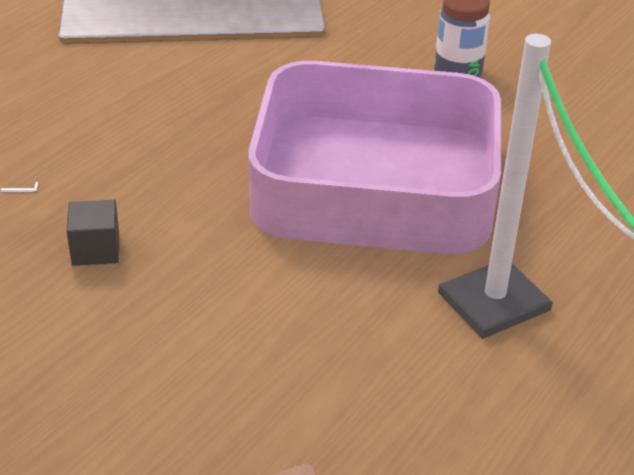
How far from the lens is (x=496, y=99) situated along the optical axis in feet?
4.246

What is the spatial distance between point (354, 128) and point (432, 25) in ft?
0.885

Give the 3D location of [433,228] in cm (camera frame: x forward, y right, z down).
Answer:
(118.9, 11.8, -1.0)

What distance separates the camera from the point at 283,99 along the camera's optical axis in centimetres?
135.6

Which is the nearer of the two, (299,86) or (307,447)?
(307,447)

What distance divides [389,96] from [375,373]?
0.401m

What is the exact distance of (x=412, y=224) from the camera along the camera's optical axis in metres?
1.189

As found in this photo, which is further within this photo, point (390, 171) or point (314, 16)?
point (314, 16)

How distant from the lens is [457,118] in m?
1.364

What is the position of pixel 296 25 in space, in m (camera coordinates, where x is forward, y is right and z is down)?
(1.530, -0.026, -0.277)

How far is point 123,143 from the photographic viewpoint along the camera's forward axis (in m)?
1.341

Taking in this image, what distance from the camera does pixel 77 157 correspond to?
1318 mm

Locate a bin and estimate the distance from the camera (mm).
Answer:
[376, 147], 1342 mm

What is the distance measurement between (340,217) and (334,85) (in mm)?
224

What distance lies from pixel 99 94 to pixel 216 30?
19.1 cm

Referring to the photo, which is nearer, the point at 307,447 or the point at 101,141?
the point at 307,447

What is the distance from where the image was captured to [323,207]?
3.898 ft

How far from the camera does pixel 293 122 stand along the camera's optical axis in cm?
137.7
